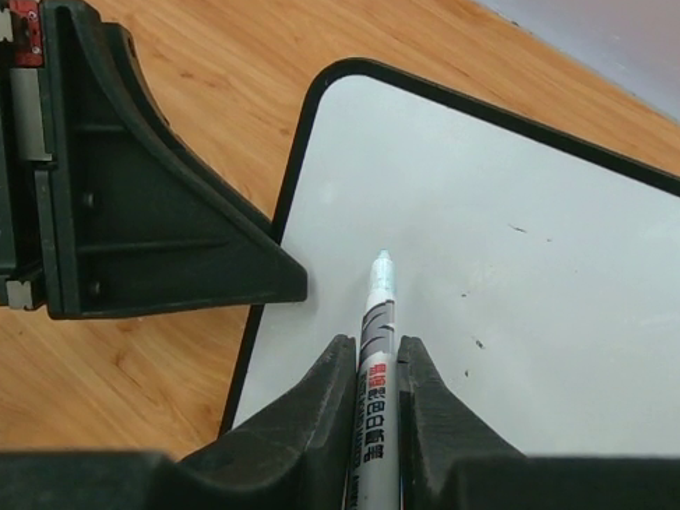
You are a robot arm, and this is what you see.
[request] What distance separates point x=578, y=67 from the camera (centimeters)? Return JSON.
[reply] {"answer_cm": 52.6}
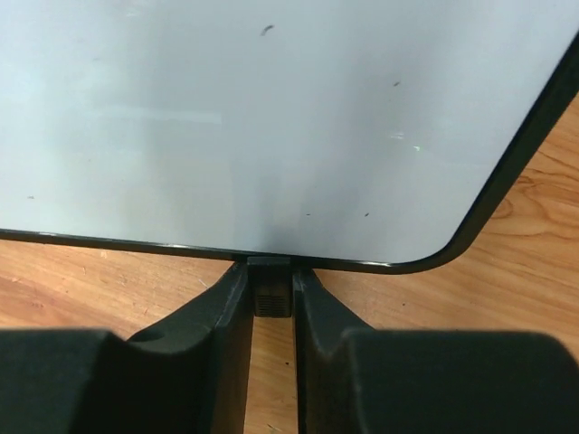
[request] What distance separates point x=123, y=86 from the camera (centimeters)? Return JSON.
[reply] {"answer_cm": 9.0}
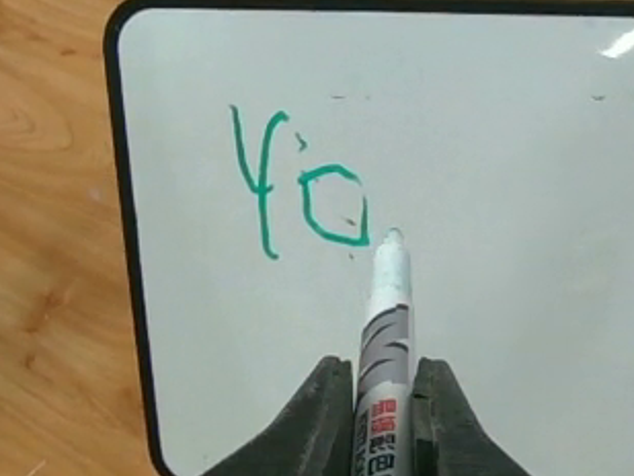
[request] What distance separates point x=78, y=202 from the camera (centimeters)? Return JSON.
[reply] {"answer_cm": 53.6}
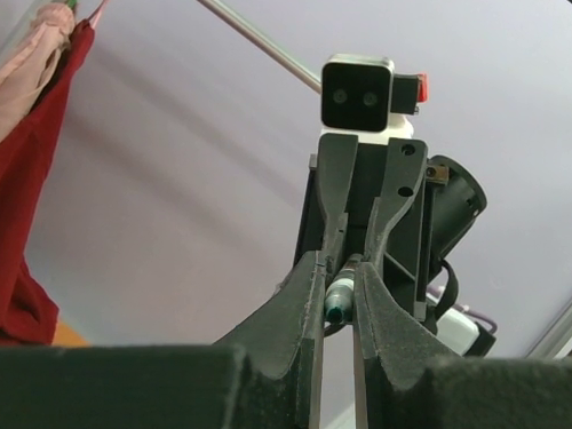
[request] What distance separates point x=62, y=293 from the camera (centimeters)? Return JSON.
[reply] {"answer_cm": 90.6}
